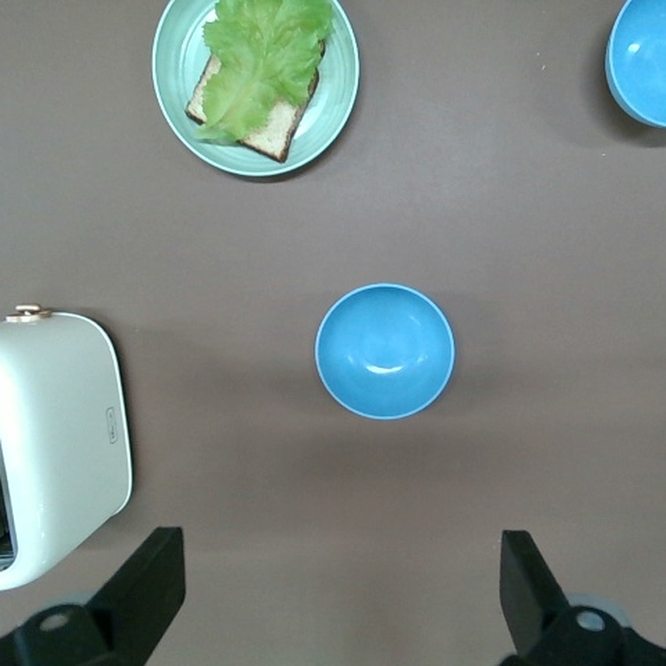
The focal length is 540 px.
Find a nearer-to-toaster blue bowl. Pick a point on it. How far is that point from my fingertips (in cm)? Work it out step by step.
Where the fingertips would meet: at (345, 542), depth ≈ 16.4 cm
Nearer-to-toaster blue bowl: at (386, 353), depth ≈ 56.0 cm
Ahead = object depth - fingertip depth = 56.0 - 16.4 = 39.6 cm
Right of the fingertips ≈ 1.8 cm
Down from the fingertips ≈ -4.8 cm
Distance = √(ahead² + right² + down²) = √(39.6² + 1.8² + (-4.8)²) = 39.9 cm
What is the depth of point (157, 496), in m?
0.608
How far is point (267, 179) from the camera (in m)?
0.550
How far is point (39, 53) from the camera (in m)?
0.537
